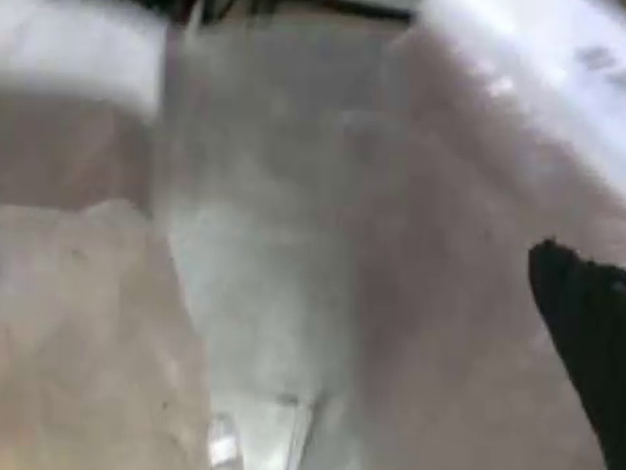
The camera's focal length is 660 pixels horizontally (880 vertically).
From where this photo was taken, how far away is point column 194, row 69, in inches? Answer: 9.7 in
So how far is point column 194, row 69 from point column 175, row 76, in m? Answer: 0.008 m
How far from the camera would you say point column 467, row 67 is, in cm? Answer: 23.1 cm
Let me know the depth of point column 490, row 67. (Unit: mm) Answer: 226 mm
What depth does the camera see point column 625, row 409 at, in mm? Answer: 108 mm
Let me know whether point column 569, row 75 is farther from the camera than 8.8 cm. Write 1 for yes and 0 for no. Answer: 1
